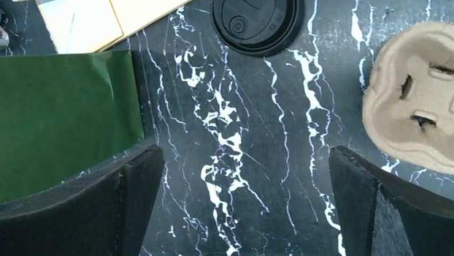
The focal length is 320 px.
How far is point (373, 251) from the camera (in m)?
0.10
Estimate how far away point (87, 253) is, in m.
0.09
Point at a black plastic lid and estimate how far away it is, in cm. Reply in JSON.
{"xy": [258, 7], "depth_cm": 28.9}
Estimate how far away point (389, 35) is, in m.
0.29
